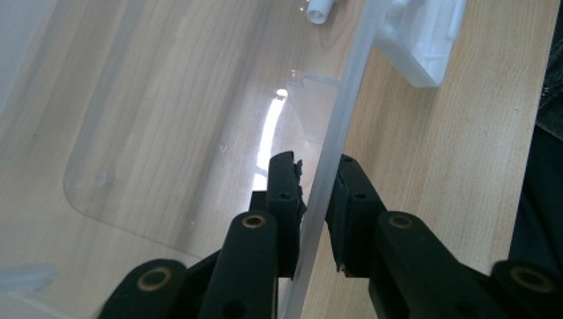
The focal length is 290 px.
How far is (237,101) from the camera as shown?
19.5 centimetres

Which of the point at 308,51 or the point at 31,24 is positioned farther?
the point at 31,24

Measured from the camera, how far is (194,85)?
0.659ft

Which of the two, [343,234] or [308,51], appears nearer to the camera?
[343,234]

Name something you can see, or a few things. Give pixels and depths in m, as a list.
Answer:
- box (332,148): 0.088 m

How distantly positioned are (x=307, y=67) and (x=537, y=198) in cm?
22.6

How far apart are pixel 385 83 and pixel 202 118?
0.123 meters

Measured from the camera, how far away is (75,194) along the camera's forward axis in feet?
0.666

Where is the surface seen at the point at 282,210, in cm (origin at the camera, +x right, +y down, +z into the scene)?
(0.0, 1.4, 7.8)

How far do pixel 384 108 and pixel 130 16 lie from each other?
19.7 centimetres

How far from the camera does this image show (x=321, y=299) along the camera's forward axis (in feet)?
0.566

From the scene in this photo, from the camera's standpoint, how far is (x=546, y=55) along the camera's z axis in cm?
17.2

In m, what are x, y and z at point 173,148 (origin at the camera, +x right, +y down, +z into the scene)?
(-0.074, -0.008, 0.197)

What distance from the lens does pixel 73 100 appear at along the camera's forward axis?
0.213 m

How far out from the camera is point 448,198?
17.0cm

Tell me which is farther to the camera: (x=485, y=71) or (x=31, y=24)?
(x=31, y=24)

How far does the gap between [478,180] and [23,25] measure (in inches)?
13.55

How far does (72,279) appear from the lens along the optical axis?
0.640 ft
